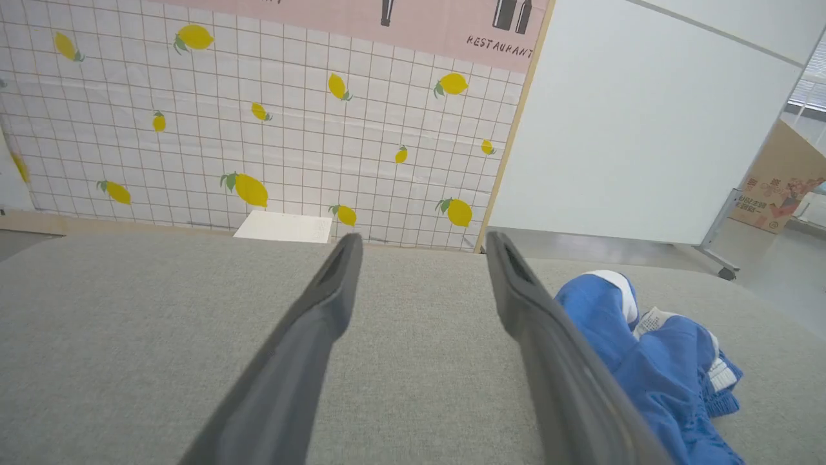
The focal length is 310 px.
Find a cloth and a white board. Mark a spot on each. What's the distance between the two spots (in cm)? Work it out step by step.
Cloth: at (675, 373), depth ~ 20.4 cm
White board: at (658, 97), depth ~ 103.2 cm
Offset in the image plane ~ 83.4 cm
Depth offset = 103.2 - 20.4 = 82.8 cm
Straight-line distance = sqrt(offset in the image plane**2 + depth offset**2) = sqrt(83.4**2 + 82.8**2) = 117.5 cm
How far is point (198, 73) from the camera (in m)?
0.703
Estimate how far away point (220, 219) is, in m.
0.883
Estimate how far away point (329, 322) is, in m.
0.080
